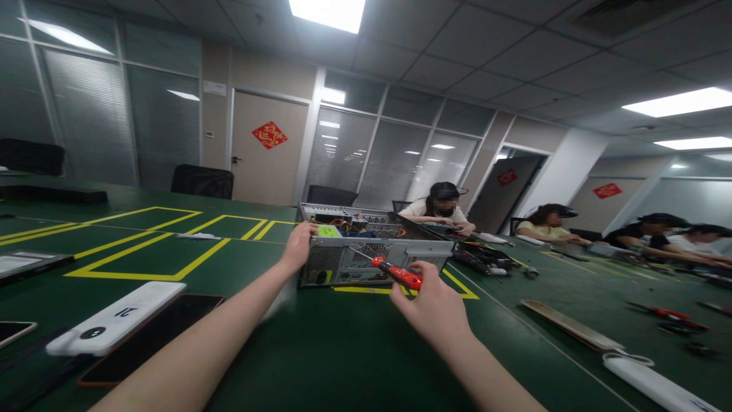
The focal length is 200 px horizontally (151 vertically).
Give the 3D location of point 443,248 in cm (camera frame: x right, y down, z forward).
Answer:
(20.8, 15.6, 54.5)

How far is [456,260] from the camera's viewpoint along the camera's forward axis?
766 mm

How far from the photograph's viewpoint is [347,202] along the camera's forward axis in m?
1.760

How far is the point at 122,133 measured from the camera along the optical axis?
2.094 meters

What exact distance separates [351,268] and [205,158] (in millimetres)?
3121

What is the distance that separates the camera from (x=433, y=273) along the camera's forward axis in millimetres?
263

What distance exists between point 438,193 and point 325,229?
1113 millimetres

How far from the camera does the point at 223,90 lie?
2.342m

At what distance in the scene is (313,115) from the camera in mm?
2692

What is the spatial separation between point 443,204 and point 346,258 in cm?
118.2

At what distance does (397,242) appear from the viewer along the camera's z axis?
0.488 metres

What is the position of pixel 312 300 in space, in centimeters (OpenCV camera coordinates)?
(-12.4, 29.2, 43.1)

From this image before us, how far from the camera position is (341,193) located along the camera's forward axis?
1.778 meters

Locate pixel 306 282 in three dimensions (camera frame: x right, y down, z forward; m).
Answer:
(-0.139, 0.235, 0.432)

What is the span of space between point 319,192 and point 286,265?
1.423m

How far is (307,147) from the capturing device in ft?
9.245

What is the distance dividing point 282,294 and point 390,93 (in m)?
3.453

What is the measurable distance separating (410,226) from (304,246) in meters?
0.486
